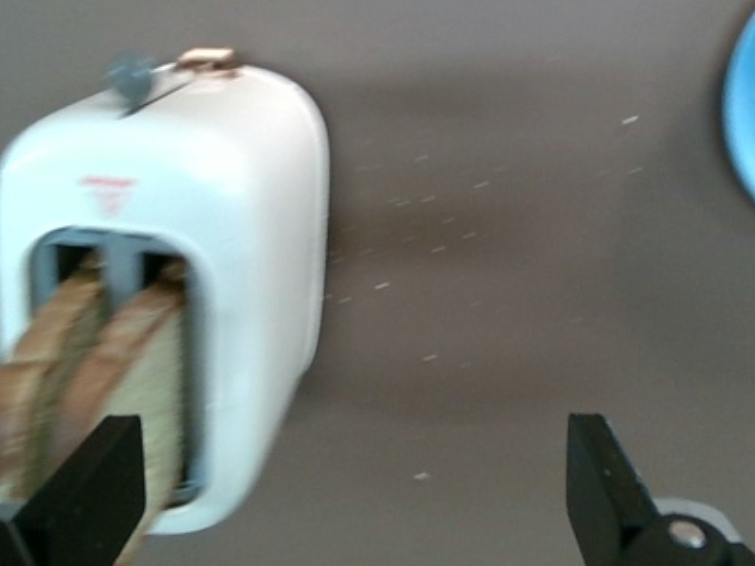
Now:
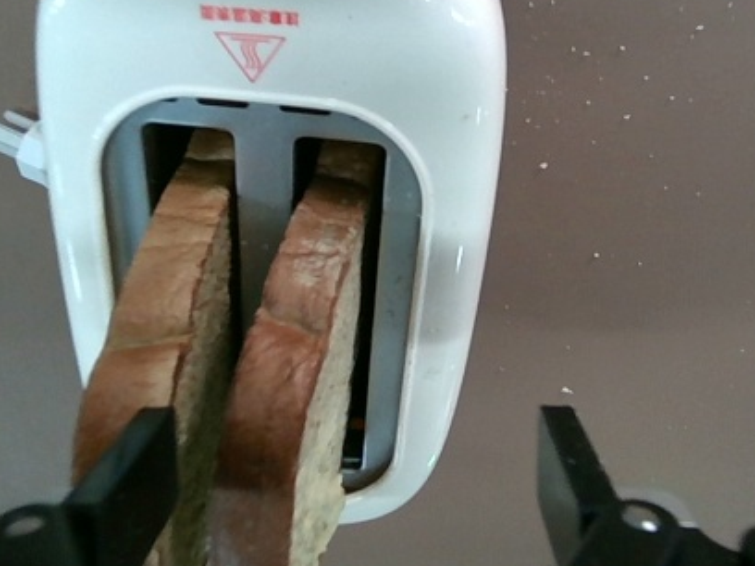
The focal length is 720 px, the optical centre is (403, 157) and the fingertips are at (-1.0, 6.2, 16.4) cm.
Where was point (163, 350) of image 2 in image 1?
[33, 367]
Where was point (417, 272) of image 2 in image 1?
[214, 338]
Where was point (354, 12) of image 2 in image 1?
[166, 179]
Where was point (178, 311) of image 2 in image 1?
[49, 346]
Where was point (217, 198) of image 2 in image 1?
[90, 288]
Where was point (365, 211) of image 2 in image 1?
[179, 298]
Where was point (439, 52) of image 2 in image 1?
[213, 201]
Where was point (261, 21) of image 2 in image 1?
[114, 185]
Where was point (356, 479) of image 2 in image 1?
[188, 497]
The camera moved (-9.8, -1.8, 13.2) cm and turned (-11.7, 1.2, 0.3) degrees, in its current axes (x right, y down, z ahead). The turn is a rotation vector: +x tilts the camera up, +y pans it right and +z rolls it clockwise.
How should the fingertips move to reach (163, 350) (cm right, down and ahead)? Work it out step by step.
Match in image 1: (33, 367)
Lens distortion: small
Without the rotation = (33, 367) rotated by (11.7, -1.2, -0.3) degrees = (29, 218)
Parallax in x = 29 − 163 = -134 px
Pixels from centre = 29 − 403 = -374 px
Depth = (focal length × move right − pixels from centre × move ahead) ÷ parallax = (720 × (-9.8) − (-374) × 13.2) ÷ (-134) = (-7056 − (-4936.8)) ÷ (-134) = -2119.2 ÷ (-134) = 15.8 cm
Right of the camera = (x − centre x) × depth ÷ focal length = (163 − 403) × 15.8 ÷ 720 = -5.3 cm
Down from the camera = (y − centre y) × depth ÷ focal length = (350 − 157) × 15.8 ÷ 720 = 4.2 cm
From the fingertips = (right, down, depth) − fingertips = (-5.3, 4.2, 15.8) − (-1.0, 6.2, 16.4) = (-4.3, -2.0, -0.6) cm
Between the fingers? no
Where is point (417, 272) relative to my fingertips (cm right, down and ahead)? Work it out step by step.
Match in image 1: (214, 338)
Lens distortion: small
Without the rotation = (214, 338) rotated by (11.7, -1.2, -0.3) degrees = (204, 189)
Parallax in x = 204 − 417 = -213 px
Pixels from centre = 204 − 403 = -199 px
Depth = (focal length × move right − pixels from centre × move ahead) ÷ parallax = (720 × (-9.8) − (-199) × 13.2) ÷ (-213) = (-7056 − (-2626.8)) ÷ (-213) = -4429.2 ÷ (-213) = 20.8 cm
Right of the camera = (x − centre x) × depth ÷ focal length = (417 − 403) × 20.8 ÷ 720 = 0.4 cm
Down from the camera = (y − centre y) × depth ÷ focal length = (272 − 157) × 20.8 ÷ 720 = 3.3 cm
From the fingertips = (right, down, depth) − fingertips = (0.4, 3.3, 20.8) − (-1.0, 6.2, 16.4) = (1.4, -2.9, 4.4) cm
Between the fingers? no
